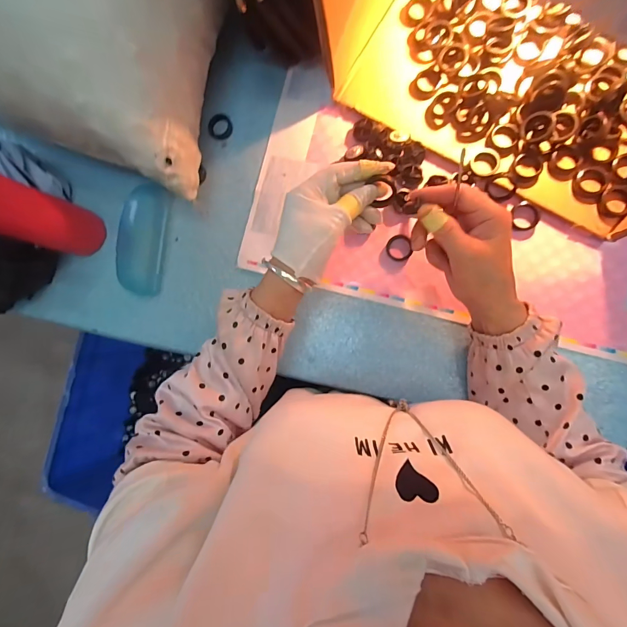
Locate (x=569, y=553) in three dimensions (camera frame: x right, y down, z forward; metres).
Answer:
(0.141, 0.132, 0.193)

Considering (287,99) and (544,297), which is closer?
(544,297)

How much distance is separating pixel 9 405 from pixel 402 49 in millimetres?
1833

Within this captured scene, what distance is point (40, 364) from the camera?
1.40m

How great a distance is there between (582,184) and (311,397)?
1.299 feet

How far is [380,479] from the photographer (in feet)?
0.76

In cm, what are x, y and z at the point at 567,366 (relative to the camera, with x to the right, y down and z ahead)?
(25.2, 5.2, 34.3)

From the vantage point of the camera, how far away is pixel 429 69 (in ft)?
1.38

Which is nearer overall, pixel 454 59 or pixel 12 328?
pixel 454 59

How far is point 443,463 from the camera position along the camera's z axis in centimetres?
24.7

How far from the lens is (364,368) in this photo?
431mm

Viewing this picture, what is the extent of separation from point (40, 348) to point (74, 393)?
25.98 inches

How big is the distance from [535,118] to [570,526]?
40.1cm

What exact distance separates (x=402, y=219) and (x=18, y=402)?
172.9 cm

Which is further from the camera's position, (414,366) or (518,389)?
(414,366)

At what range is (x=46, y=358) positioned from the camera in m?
1.40

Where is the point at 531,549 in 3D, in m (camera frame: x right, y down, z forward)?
(0.117, 0.127, 0.188)

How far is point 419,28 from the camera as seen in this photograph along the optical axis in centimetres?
41.6

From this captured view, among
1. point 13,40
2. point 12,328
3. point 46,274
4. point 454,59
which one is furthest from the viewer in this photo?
point 12,328

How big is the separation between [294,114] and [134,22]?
7.90 inches

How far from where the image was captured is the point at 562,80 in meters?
0.37

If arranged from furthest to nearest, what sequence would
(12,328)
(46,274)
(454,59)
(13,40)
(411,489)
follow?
(12,328) > (46,274) > (454,59) > (13,40) > (411,489)

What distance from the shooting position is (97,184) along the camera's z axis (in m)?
0.49
